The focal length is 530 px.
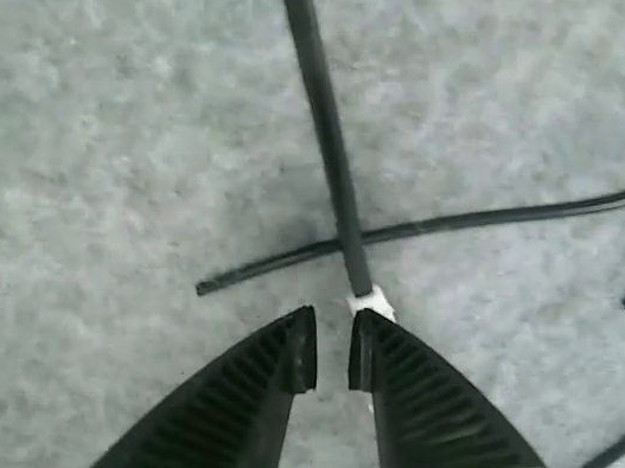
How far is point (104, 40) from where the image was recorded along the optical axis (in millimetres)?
108

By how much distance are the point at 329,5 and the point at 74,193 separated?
0.07m

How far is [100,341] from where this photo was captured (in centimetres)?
15.0

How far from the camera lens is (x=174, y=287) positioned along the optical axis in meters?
0.14

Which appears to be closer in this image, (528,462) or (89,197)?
(528,462)

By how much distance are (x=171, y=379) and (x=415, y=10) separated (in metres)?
0.12

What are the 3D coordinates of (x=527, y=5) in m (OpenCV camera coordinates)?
(0.048, -0.052, 0.117)

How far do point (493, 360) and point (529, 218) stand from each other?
60mm

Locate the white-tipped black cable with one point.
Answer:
(318, 115)

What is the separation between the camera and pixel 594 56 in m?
0.13

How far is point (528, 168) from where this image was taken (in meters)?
0.14

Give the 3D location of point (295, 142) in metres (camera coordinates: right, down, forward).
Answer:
(-0.004, -0.022, 0.127)

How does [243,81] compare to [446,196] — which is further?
[446,196]

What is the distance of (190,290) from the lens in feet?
0.48

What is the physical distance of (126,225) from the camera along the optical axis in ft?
0.43

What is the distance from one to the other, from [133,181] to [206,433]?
0.06m

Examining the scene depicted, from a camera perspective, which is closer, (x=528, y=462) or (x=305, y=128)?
(x=528, y=462)

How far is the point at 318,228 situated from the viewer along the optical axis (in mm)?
141
